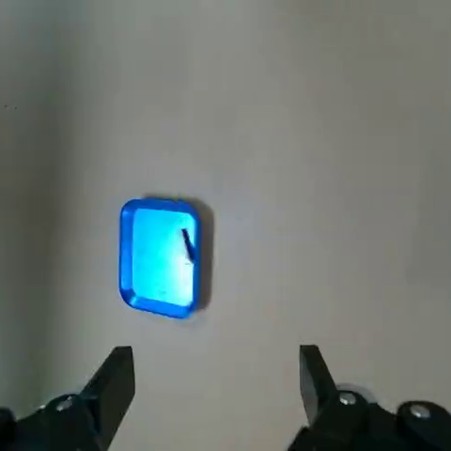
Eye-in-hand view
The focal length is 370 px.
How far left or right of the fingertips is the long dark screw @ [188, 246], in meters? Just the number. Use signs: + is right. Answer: -0.038
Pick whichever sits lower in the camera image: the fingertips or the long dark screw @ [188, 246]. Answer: the fingertips
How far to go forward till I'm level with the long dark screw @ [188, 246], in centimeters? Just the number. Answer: 17.9
